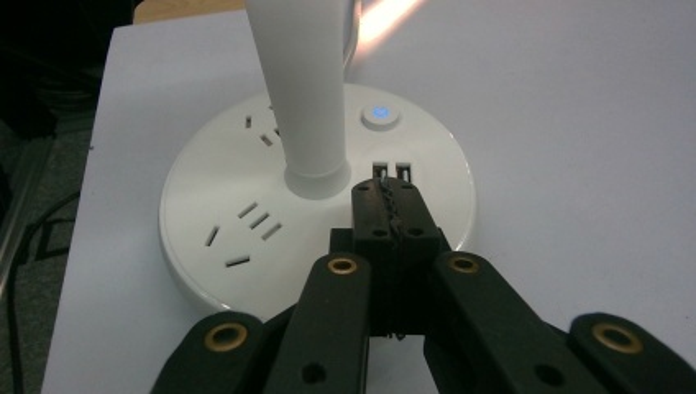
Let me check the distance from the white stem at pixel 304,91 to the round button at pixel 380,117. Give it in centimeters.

6.0

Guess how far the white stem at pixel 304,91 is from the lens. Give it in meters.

0.093

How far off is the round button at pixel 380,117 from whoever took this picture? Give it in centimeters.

14.8

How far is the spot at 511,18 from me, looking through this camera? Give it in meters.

0.257

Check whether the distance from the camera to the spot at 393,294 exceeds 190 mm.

nope

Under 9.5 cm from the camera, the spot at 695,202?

nope

